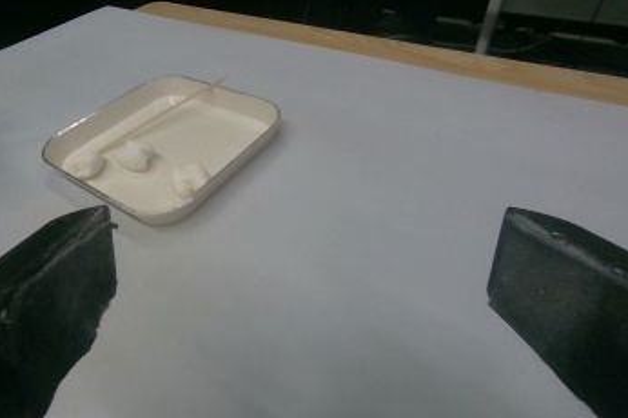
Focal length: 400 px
**Question:** Hit the white marshmallow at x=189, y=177 from its right side, as seen in the image: would it move toward the picture's middle?
**Answer:** No

**Question:** Of the two sideways gaps around the white marshmallow, is the gap to the left border the smaller one?
**Answer:** Yes

